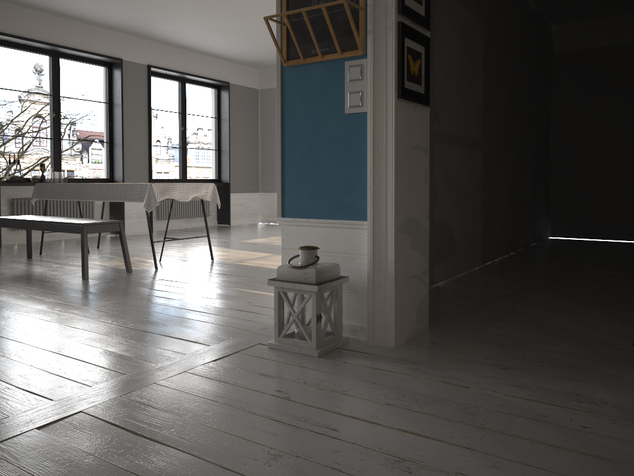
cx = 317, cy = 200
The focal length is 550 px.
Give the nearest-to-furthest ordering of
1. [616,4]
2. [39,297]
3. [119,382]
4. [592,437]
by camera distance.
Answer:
[592,437] < [119,382] < [39,297] < [616,4]

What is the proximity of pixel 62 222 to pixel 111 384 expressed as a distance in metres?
2.92

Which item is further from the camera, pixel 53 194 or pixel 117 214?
pixel 117 214

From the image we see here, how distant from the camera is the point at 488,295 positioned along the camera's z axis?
3.81 meters

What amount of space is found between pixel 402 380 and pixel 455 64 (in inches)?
120

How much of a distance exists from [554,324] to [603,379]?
0.86 m

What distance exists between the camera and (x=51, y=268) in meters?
5.08

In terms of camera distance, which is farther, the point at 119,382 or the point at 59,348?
the point at 59,348

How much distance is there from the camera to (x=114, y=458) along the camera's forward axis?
1.56m

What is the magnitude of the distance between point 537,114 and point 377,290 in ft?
17.3

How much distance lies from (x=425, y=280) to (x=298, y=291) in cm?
75

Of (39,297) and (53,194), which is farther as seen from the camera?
(53,194)

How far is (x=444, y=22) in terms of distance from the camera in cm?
427

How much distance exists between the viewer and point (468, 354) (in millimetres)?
2504

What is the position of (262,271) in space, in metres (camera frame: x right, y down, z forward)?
(-0.48, 0.63, 4.87)

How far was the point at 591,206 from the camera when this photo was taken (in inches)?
297

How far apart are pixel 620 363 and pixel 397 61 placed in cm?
166

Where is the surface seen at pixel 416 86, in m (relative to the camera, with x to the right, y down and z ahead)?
(0.50, -0.57, 2.73)

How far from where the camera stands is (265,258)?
5673mm

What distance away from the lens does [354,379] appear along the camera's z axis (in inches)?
85.7

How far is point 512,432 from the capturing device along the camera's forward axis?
1.71 meters

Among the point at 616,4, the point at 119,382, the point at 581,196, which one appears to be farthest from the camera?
the point at 581,196

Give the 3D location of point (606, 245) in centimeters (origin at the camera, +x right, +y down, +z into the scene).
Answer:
(361, 56, 683)
